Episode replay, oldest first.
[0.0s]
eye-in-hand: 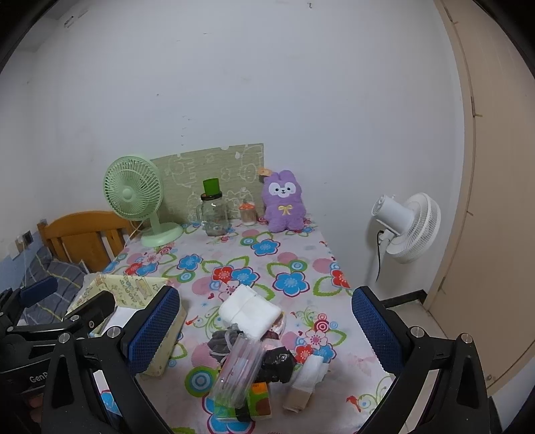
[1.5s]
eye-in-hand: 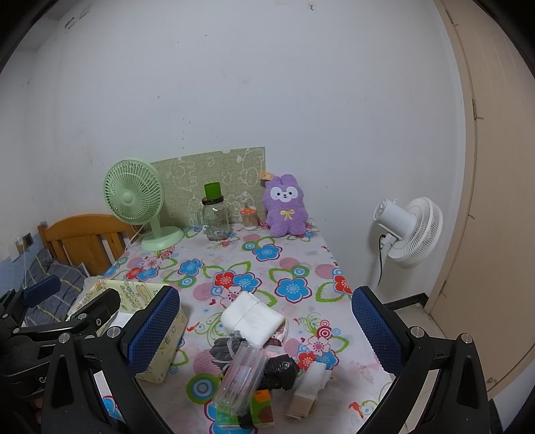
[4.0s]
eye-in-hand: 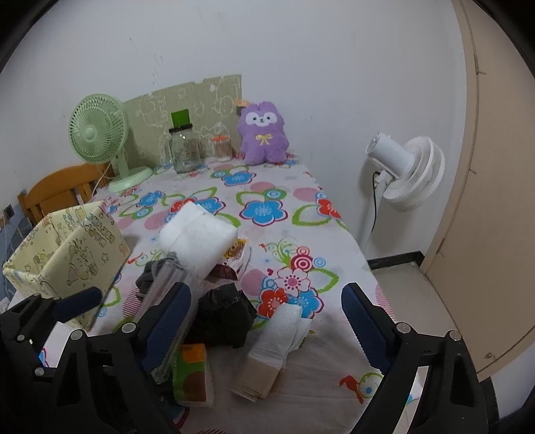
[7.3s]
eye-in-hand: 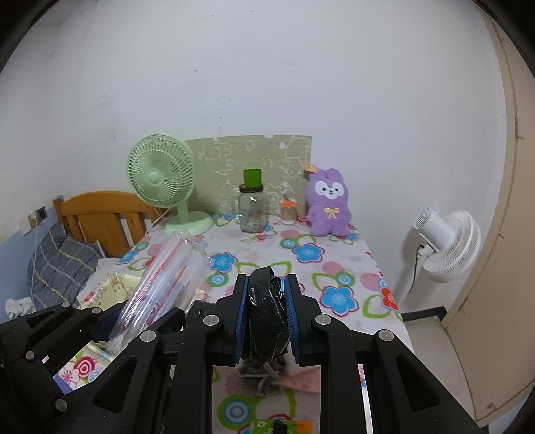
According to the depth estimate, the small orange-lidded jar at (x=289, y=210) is 642 mm from the camera.
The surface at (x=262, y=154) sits 651 mm from the camera.
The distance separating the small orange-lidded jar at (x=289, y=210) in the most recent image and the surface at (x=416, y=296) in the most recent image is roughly 937 mm.
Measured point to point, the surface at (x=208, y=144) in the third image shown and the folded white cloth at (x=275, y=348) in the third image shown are 665 mm apart.
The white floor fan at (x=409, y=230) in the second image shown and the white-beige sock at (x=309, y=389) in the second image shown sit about 649 mm from each other.
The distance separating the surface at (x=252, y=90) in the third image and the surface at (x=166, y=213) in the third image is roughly 480 mm.
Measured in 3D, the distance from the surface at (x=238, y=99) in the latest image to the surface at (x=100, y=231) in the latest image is 941 mm.
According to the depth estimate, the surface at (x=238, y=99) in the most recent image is 568 mm from the camera.
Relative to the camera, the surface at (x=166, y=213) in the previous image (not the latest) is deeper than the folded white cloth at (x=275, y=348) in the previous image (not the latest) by 219 mm.
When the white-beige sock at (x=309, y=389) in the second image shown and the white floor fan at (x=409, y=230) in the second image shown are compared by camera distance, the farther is the white floor fan.
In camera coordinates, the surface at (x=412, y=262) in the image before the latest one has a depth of 1122 mm.
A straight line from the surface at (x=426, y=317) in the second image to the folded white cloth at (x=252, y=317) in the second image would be 1367 mm long.
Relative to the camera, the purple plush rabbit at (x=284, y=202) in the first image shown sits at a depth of 658 mm.
